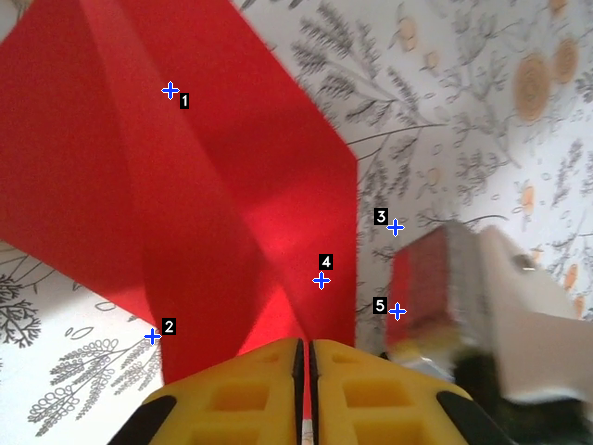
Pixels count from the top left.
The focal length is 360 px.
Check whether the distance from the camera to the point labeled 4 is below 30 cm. yes
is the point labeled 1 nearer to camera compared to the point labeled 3 yes
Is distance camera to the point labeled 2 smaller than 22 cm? yes
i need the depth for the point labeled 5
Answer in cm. 9.5 cm
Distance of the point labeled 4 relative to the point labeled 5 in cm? 6.1 cm
